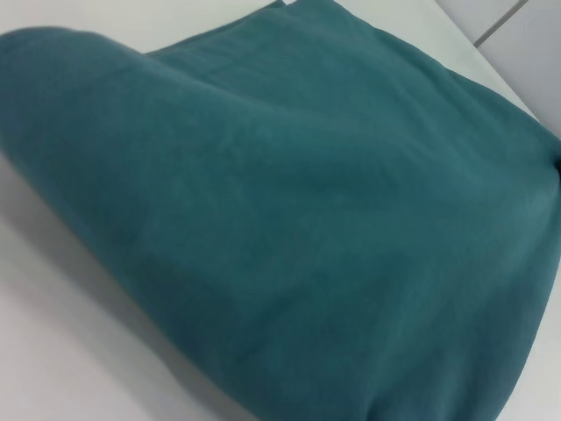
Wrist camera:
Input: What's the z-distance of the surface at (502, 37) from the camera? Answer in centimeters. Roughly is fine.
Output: 61 cm.
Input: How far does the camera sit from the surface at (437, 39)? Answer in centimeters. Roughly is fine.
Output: 56 cm.
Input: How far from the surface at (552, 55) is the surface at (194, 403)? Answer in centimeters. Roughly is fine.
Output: 57 cm.
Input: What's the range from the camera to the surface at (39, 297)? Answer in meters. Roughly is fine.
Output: 0.17 m.
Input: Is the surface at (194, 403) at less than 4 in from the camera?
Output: No.
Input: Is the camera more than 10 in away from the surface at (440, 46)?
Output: Yes.
